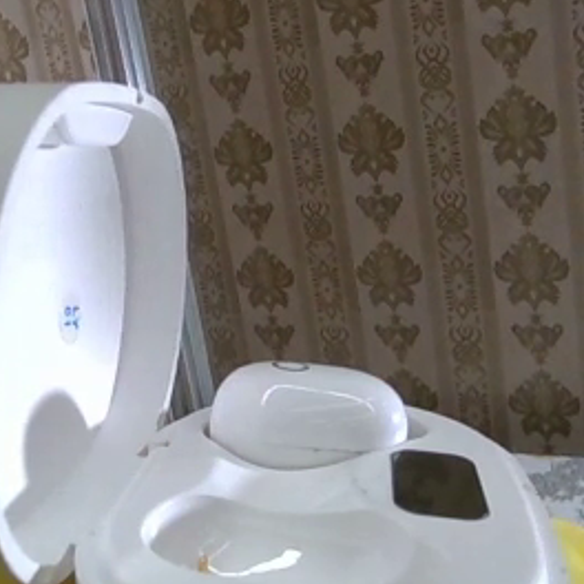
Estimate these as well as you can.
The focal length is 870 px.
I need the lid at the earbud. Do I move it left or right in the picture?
Right
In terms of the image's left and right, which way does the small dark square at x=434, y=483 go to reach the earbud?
Left
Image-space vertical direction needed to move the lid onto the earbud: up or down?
Down
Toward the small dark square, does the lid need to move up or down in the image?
Down
